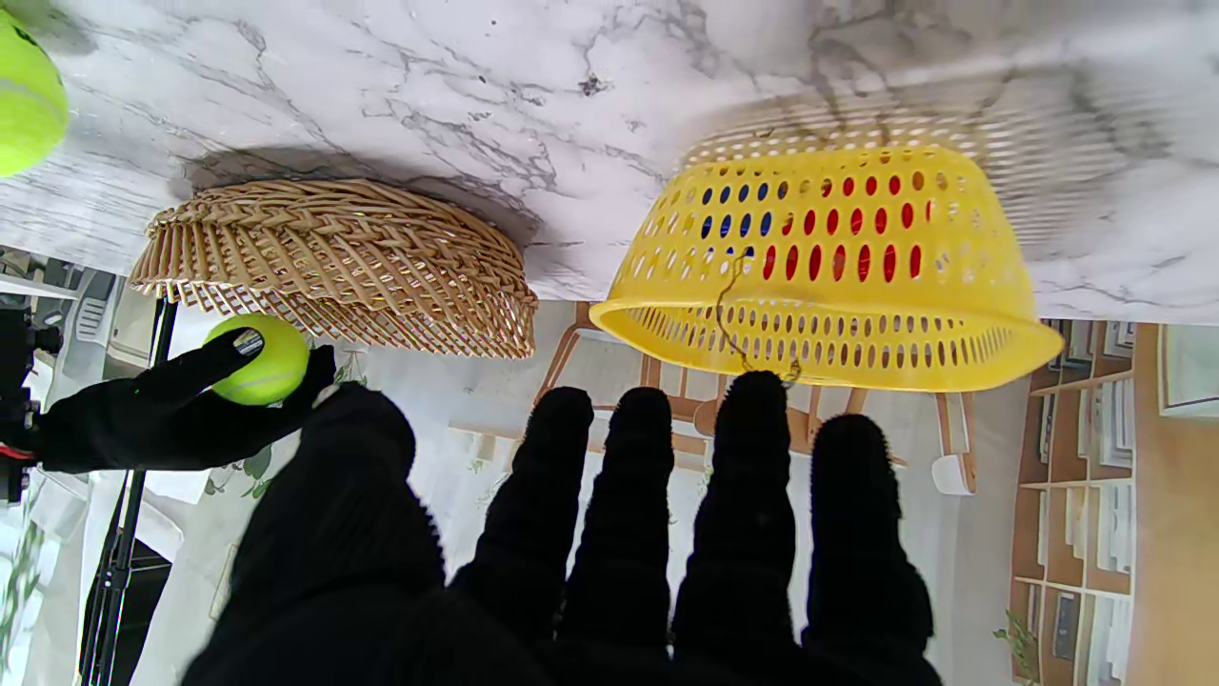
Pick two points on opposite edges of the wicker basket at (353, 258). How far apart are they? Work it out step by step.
Real span ≈ 24.2 cm
Opposite edges: (150, 226), (528, 289)
Span in pixels = √((528 − 150)² + (289 − 226)²) = 383 px
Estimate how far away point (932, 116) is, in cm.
16.6
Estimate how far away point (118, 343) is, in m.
1.26
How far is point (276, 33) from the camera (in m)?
0.18
